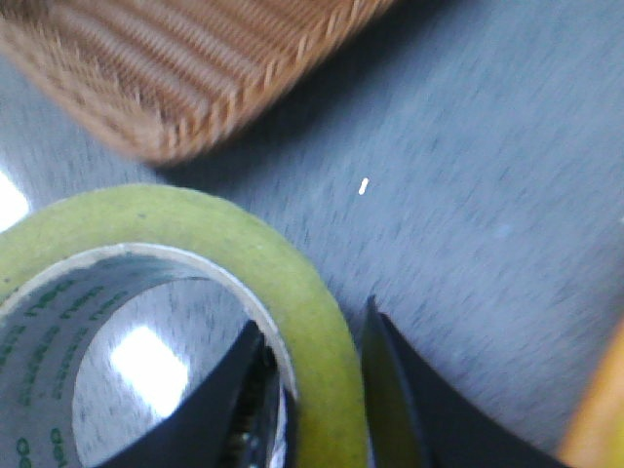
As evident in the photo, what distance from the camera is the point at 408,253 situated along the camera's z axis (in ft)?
0.870

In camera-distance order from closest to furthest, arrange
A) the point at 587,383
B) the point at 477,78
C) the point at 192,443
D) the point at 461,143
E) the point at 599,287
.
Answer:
the point at 192,443, the point at 587,383, the point at 599,287, the point at 461,143, the point at 477,78

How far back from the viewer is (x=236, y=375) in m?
0.087

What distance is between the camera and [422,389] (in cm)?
8.1

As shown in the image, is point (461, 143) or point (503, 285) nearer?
point (503, 285)

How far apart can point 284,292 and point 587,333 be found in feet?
0.646

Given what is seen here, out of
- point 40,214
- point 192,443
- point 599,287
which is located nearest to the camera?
point 192,443

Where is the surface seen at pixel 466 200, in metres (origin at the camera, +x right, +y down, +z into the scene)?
(0.091, -0.013, 0.278)

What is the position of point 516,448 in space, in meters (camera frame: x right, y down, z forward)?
(0.027, 0.030, 0.064)

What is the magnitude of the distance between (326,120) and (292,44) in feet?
0.198

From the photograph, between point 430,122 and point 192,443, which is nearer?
point 192,443

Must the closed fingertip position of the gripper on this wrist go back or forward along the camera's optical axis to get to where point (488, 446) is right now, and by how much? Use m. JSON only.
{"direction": "back", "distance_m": 0.052}

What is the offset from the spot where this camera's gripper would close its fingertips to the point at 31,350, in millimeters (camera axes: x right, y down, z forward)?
(-75, 1, 9)

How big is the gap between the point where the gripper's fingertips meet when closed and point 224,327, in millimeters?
145

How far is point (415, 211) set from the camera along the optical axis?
277 millimetres

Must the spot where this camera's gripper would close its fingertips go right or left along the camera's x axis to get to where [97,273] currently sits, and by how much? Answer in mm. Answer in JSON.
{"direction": "left", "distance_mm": 55}

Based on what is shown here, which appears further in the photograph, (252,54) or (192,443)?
(252,54)

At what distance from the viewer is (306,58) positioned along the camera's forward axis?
246mm

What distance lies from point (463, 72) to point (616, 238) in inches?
5.44

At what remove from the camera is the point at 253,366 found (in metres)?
0.091

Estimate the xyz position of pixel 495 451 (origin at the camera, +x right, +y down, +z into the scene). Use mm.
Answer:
(24, 30, 63)

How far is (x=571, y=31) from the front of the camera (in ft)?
1.092

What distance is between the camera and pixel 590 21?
13.22 inches

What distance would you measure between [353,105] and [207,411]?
0.262 meters

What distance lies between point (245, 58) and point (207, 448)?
29.1cm

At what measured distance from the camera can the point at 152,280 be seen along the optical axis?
0.485 ft
